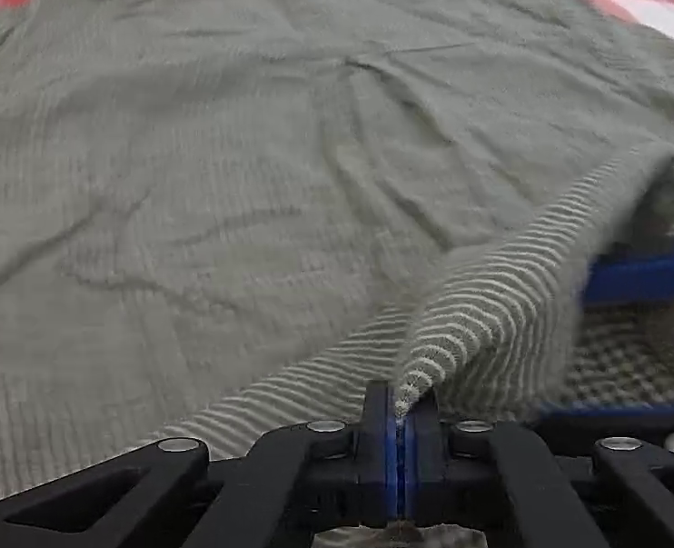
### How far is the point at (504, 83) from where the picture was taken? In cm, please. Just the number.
32.5

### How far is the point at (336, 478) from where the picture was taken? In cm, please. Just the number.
9.4

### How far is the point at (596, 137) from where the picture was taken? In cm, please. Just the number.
30.1

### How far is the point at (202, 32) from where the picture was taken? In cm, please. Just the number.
31.6

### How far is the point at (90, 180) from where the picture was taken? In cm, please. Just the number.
23.1

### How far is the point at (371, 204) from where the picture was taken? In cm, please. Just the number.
24.5

